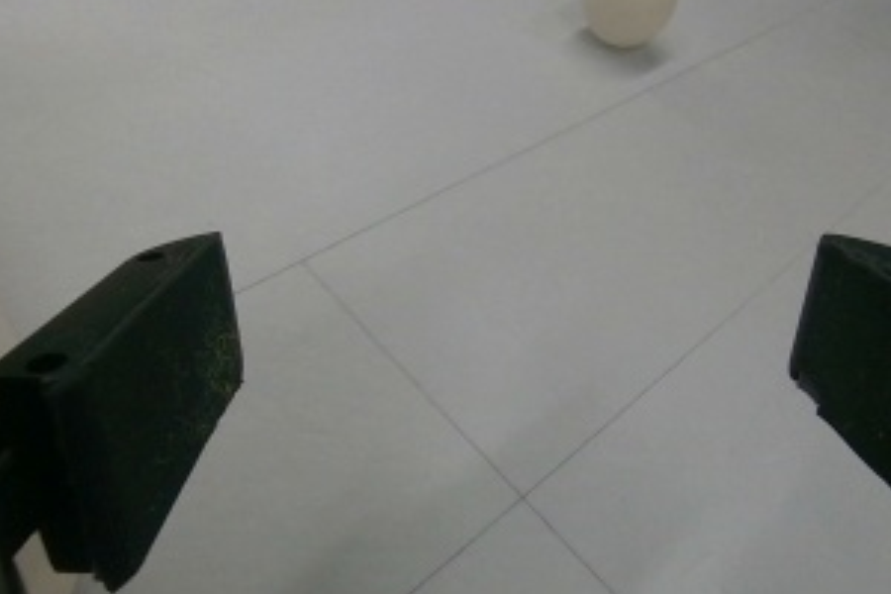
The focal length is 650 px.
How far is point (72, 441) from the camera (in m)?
0.063
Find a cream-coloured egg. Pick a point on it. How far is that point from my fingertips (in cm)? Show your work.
Where the fingertips would meet: at (502, 292), depth ≈ 10.8 cm
Cream-coloured egg: at (616, 19), depth ≈ 26.4 cm
Forward = object depth − fingertip depth = 26.4 − 10.8 = 15.6 cm
Right of the fingertips ≈ 5.4 cm
Down from the fingertips ≈ -11.9 cm
Distance = √(forward² + right² + down²) = √(15.6² + 5.4² + (-11.9)²) = 20.4 cm
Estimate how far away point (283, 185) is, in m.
0.206
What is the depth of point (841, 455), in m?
0.167
